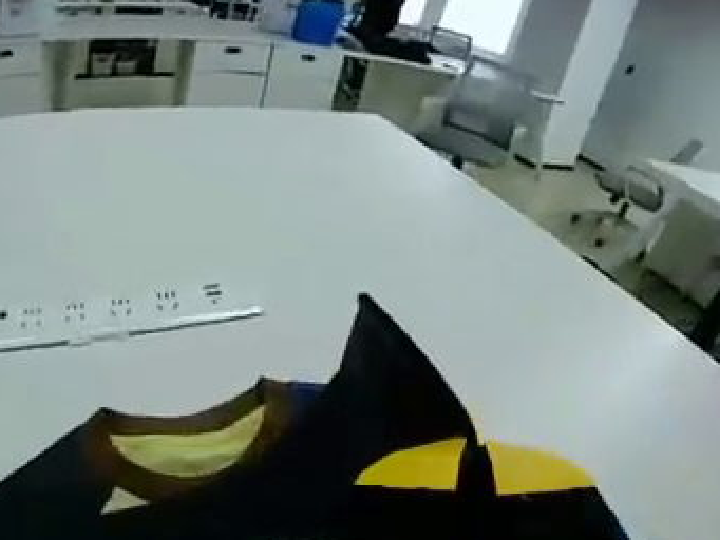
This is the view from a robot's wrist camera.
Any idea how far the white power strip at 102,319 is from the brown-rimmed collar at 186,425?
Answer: 12.5 centimetres
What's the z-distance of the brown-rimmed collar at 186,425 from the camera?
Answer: 25.9 centimetres
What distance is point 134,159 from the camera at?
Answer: 55.6 centimetres
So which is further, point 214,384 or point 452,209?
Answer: point 452,209
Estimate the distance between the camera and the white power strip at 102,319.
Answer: 31.6 centimetres
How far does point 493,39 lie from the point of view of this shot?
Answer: 489.4 centimetres
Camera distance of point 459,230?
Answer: 56.9 centimetres
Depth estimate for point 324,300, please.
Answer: 39.7 centimetres
